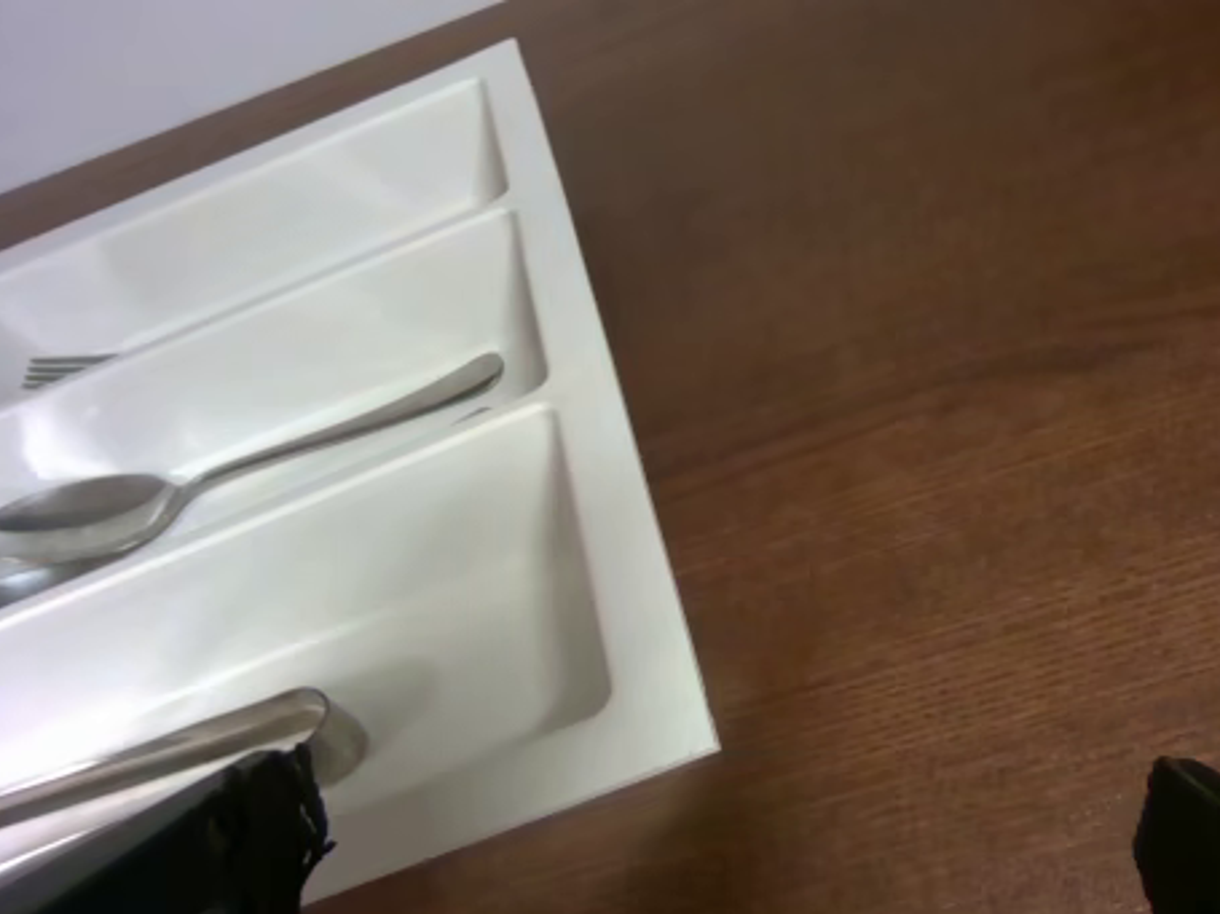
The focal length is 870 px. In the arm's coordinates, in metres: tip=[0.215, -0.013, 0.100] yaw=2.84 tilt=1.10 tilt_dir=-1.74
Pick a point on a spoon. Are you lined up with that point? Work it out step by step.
Spoon: at (95, 518)
Where the gripper would land if it went straight down: below the image
Gap right in the image ≈ -0.254 m
Gap up in the image ≈ 0.145 m
Image right, in the arm's axes = (cos(yaw), sin(yaw)) = (cos(2.84), sin(2.84)) = (-0.955, 0.297)
Image up, in the arm's axes = (-sin(yaw), cos(yaw)) = (-0.297, -0.955)
Move = gap right · image right + gap up · image up = -0.254 · (-0.955, 0.297) + 0.145 · (-0.297, -0.955) = (0.200, -0.214) m
Target = tip + move = (0.215, -0.013) + (0.200, -0.214) = (0.415, -0.227) m
Length of the move = √(0.200² + (-0.214)²) = 0.293 m
Lined up (within 0.02 m)? 0.293 ≥ 0.02, so no
